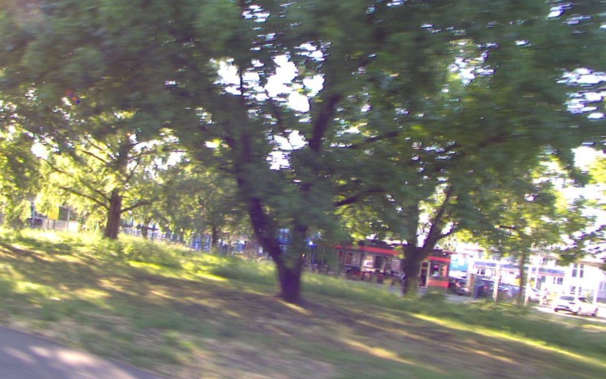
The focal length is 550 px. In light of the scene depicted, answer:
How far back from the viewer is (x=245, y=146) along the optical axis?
10.6 m

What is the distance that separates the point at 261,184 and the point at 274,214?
2.40ft

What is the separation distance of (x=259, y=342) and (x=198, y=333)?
0.82 m

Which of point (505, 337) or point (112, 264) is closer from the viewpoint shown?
point (505, 337)

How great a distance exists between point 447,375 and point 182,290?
6970 millimetres

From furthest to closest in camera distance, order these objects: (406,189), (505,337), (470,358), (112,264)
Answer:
(112,264) > (505,337) > (406,189) > (470,358)

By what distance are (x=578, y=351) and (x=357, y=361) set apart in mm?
7892

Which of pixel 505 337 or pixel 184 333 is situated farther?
pixel 505 337

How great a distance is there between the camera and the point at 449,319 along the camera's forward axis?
13730 millimetres

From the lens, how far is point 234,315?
374 inches

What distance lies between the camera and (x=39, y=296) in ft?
27.2

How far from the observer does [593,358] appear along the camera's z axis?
1193cm

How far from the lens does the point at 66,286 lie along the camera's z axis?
1034cm

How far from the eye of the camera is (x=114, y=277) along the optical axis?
13293 mm

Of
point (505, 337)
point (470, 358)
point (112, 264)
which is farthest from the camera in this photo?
point (112, 264)

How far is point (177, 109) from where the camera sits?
8878mm

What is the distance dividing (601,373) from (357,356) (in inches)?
191

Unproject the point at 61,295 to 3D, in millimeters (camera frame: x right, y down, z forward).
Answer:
(-4094, 1711, 8825)

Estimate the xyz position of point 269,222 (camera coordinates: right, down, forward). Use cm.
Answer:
(-67, 65, 1105)

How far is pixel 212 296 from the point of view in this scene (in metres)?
12.0

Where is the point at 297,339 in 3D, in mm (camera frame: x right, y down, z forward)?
(-76, 2108, 8015)

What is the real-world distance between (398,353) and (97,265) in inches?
400
